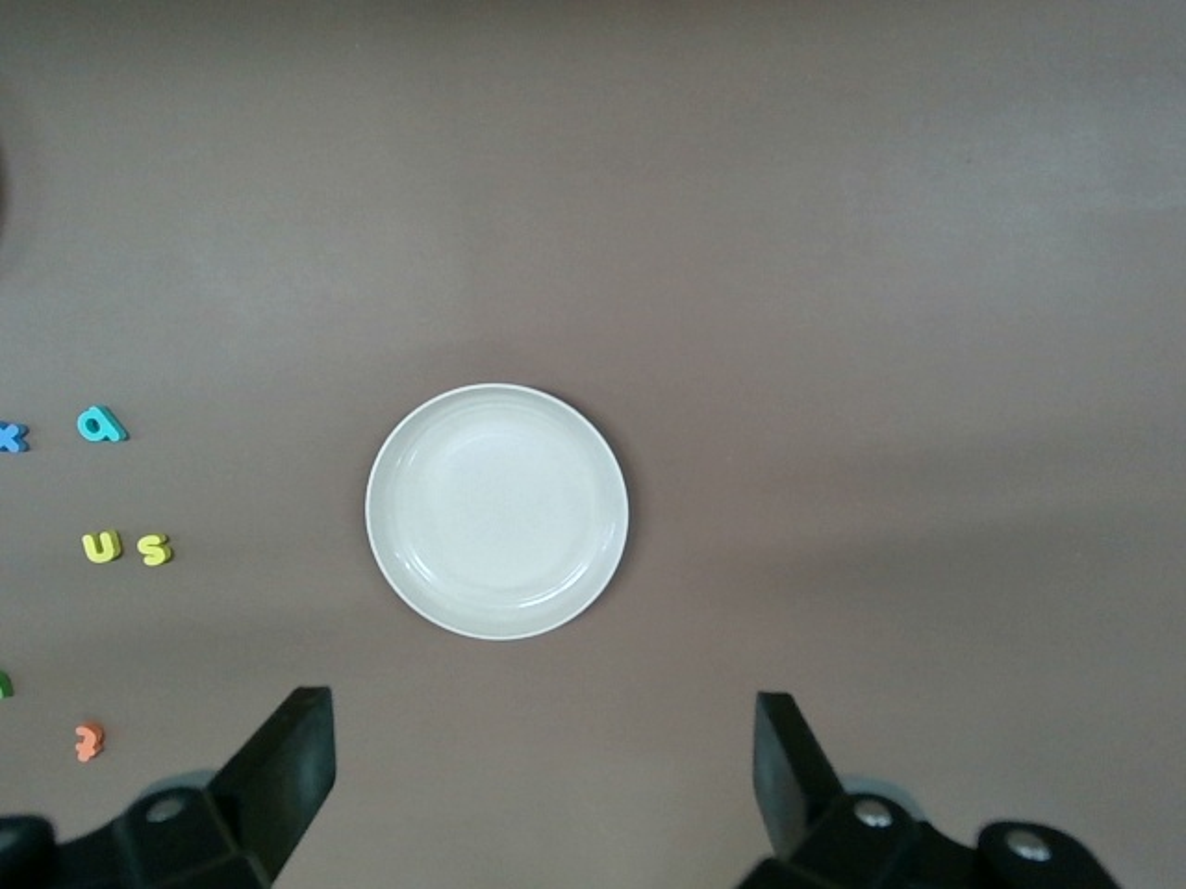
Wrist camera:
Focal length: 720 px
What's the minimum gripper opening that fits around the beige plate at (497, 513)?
About 200 mm
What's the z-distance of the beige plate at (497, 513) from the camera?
About 562 mm
